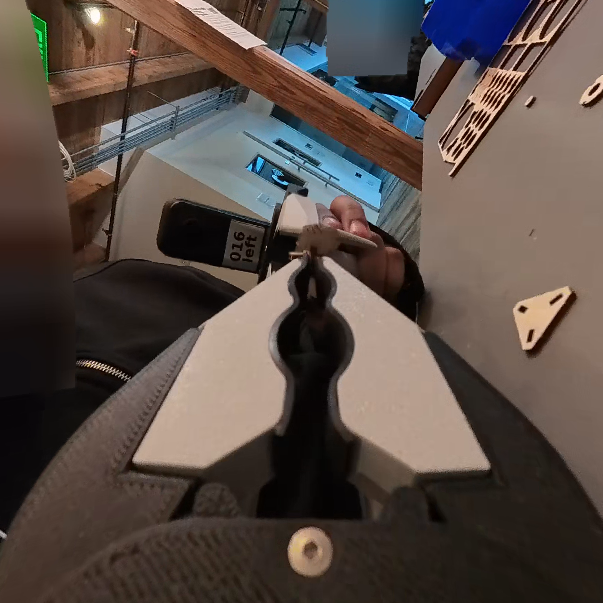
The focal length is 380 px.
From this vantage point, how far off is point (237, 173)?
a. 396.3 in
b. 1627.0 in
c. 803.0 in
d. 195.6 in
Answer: d
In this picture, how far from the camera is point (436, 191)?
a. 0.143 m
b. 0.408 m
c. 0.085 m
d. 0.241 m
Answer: b
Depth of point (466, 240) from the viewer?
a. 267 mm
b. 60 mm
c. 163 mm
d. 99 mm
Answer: a
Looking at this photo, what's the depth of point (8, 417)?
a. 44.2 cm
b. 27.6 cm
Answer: b
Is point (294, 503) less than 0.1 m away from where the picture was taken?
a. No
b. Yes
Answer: a
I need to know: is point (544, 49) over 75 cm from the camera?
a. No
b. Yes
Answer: a
